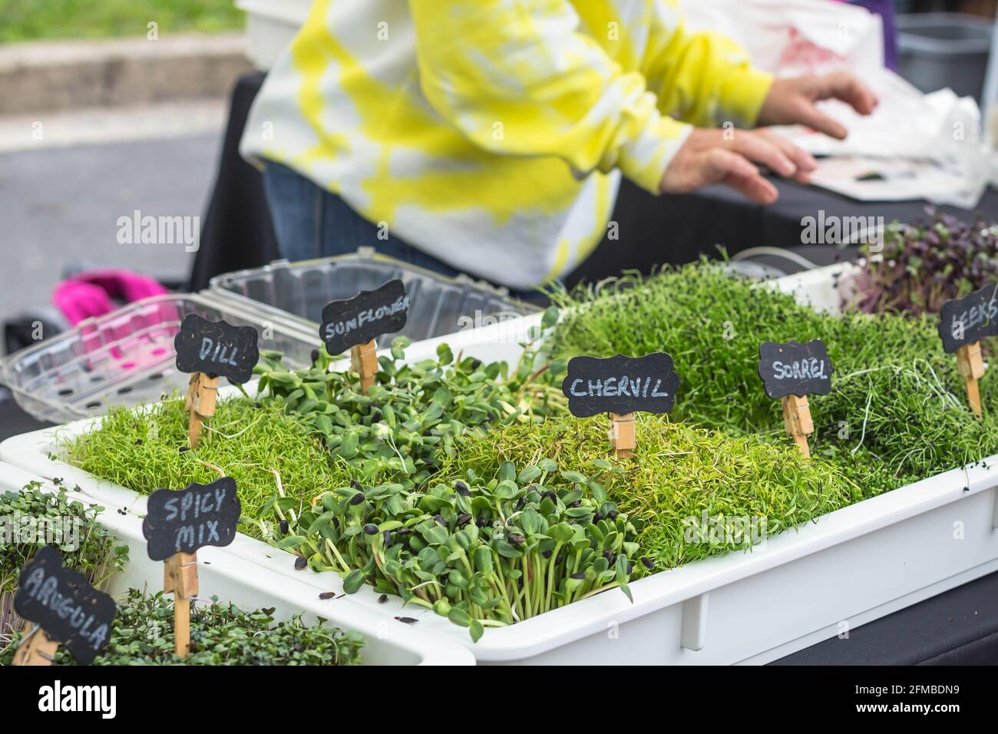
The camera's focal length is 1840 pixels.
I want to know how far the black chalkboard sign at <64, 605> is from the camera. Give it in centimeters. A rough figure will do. 90 cm.
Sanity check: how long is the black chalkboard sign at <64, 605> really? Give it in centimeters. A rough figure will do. 6 cm.
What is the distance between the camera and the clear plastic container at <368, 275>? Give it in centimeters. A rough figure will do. 146 cm.
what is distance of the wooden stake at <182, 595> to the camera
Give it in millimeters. 937 mm.
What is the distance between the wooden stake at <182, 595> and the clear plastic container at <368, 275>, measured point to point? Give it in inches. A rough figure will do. 22 in.
